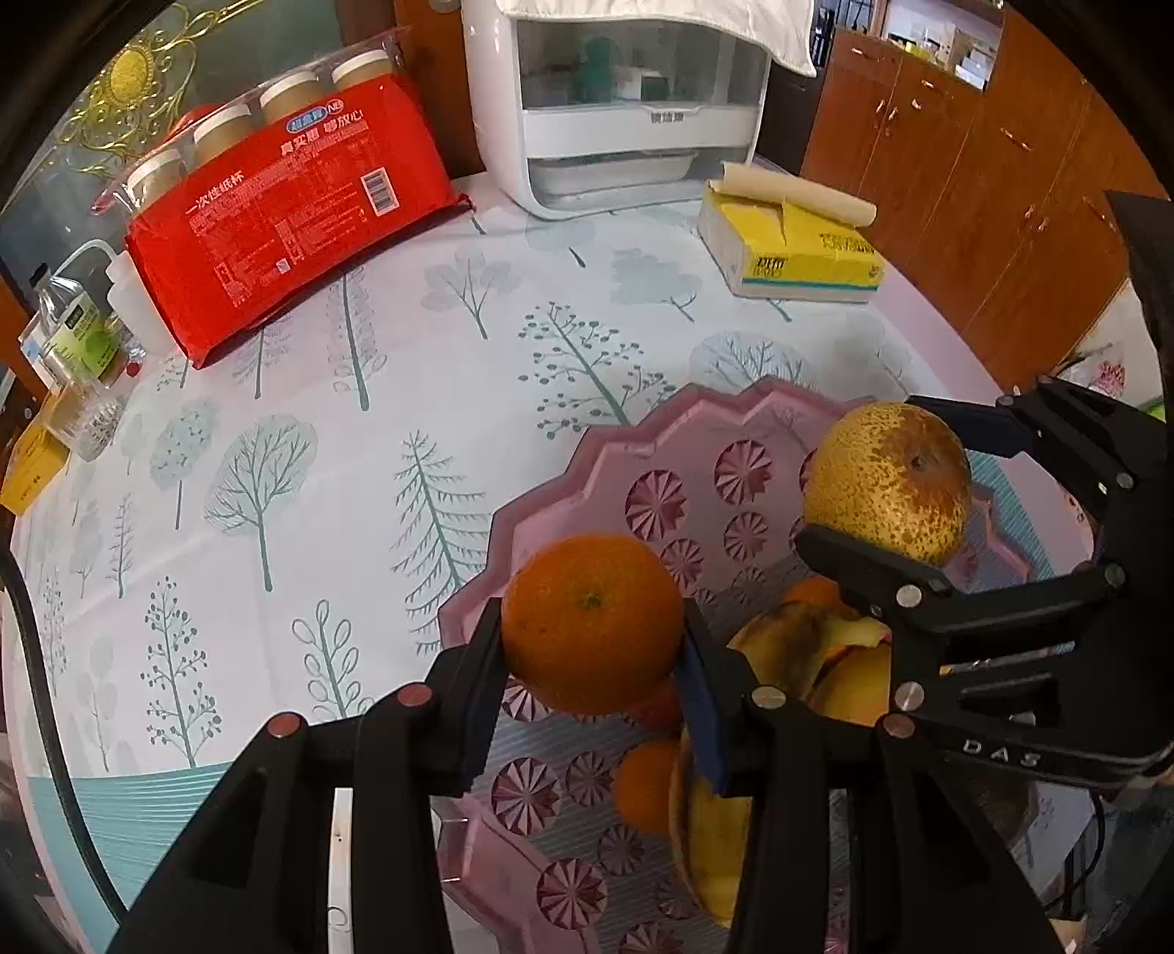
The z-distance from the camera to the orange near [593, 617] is 93 mm.
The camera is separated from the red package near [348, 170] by 258 mm.
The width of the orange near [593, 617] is 41 mm.
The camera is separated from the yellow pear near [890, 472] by 113 mm.
